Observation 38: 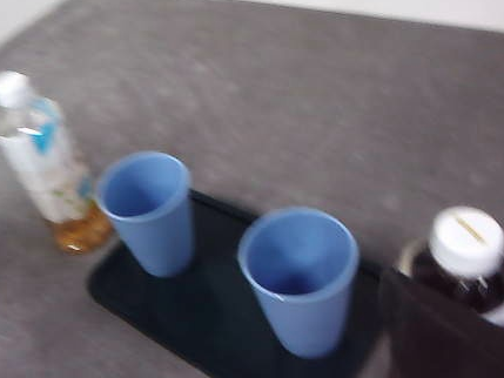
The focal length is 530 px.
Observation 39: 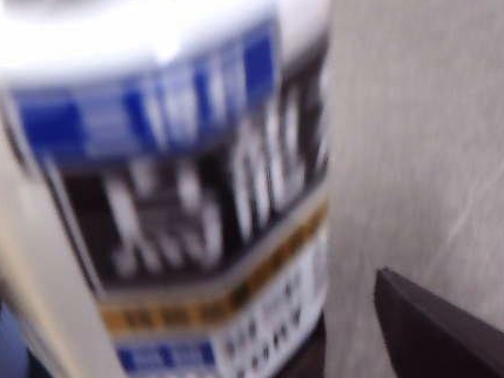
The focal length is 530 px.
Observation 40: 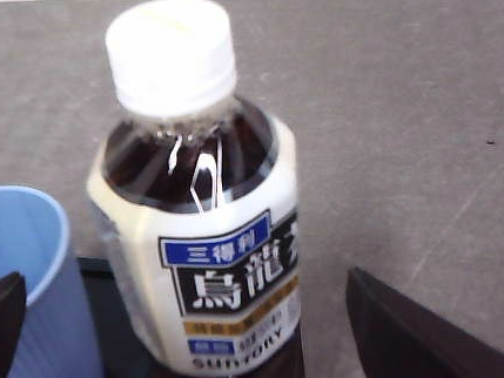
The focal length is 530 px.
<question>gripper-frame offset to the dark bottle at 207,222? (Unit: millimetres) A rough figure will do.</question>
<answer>5 millimeters right, 10 millimeters up, 14 millimeters forward</answer>
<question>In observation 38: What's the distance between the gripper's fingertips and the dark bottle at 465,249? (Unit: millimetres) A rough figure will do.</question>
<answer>200 millimeters</answer>
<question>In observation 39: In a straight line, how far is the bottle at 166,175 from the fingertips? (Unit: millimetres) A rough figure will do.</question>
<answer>56 millimeters</answer>
